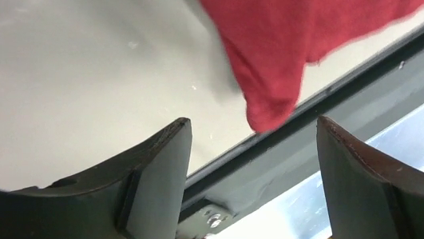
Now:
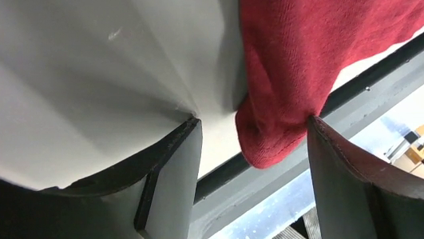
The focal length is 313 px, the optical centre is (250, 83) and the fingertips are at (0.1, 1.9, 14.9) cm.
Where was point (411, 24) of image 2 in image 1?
[406, 3]
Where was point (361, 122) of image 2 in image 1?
[412, 101]
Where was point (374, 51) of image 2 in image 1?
[364, 33]
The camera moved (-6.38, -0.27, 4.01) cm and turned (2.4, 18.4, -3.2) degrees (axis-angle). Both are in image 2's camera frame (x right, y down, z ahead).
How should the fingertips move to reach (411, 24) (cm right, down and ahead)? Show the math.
Same point in image 1: (406, 3)
Lens distortion: small
Corrected for the turn = (406, 3) rotated by (-2.4, -18.4, 3.2) degrees = (297, 29)
Parallax in x = 297 - 411 = -114 px
Pixels from centre = 297 - 250 = 47 px
Depth = (focal length · move right - pixels from centre · move ahead) / parallax = (313 · (-6.38) - 47 · 4.01) / (-114) = (-1996.94 - 188.47) / (-114) = -2185.41 / (-114) = 19.2 cm
Right of the camera = (x - centre x) · depth / focal length = (411 - 250) · 19.2 / 313 = 9.9 cm
Down from the camera = (y - centre y) · depth / focal length = (24 - 83) · 19.2 / 313 = -3.6 cm
From the fingertips = (right, down, depth) - fingertips = (9.9, -3.6, 19.2) - (0.1, 1.9, 14.9) = (9.8, -5.5, 4.3) cm
Between the fingers? no
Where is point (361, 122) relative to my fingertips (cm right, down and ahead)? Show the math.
Same point in image 1: (412, 101)
Lens distortion: small
Corrected for the turn = (412, 101) rotated by (-2.4, -18.4, 3.2) degrees = (298, 117)
Parallax in x = 298 - 361 = -63 px
Pixels from centre = 298 - 250 = 48 px
Depth = (focal length · move right - pixels from centre · move ahead) / parallax = (313 · (-6.38) - 48 · 4.01) / (-63) = (-1996.94 - 192.48) / (-63) = -2189.42 / (-63) = 34.8 cm
Right of the camera = (x - centre x) · depth / focal length = (361 - 250) · 34.8 / 313 = 12.3 cm
Down from the camera = (y - centre y) · depth / focal length = (122 - 83) · 34.8 / 313 = 4.3 cm
From the fingertips = (right, down, depth) - fingertips = (12.3, 4.3, 34.8) - (0.1, 1.9, 14.9) = (12.2, 2.4, 19.9) cm
Between the fingers? no
